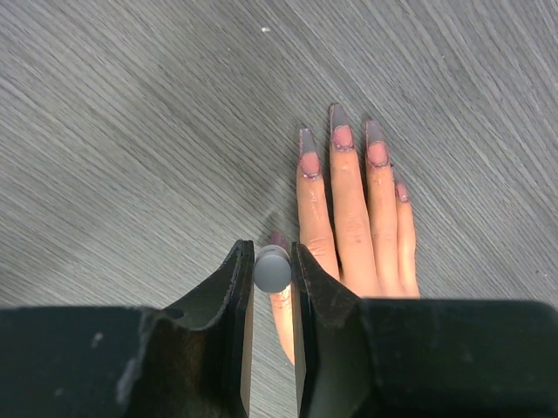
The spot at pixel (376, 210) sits 17.8 cm from the camera.
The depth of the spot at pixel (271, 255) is 14.3 cm.
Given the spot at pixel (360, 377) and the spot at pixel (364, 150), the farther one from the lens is the spot at pixel (364, 150).
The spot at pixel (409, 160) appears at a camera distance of 18.7 cm.
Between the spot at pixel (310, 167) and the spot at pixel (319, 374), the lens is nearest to the spot at pixel (319, 374).
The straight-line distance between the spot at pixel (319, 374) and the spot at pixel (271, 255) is 8.3 cm.
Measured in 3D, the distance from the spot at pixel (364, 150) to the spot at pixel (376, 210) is 3.2 cm.
